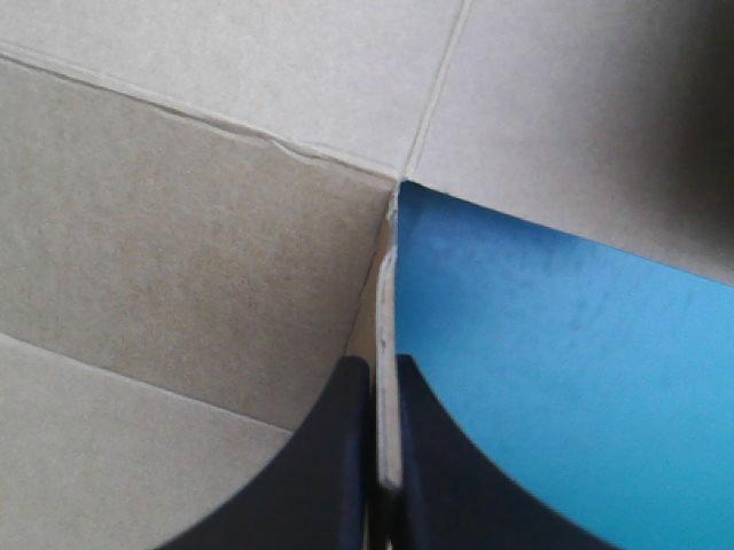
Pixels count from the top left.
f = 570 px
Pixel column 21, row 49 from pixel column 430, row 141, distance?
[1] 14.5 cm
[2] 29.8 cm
1
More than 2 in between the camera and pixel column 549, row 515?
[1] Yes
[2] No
1
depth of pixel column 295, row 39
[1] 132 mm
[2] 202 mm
2
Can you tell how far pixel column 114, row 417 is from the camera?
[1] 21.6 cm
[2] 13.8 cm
1
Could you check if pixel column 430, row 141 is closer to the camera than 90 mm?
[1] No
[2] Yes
1
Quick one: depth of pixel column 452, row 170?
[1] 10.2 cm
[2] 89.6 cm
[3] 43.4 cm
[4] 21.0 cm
4
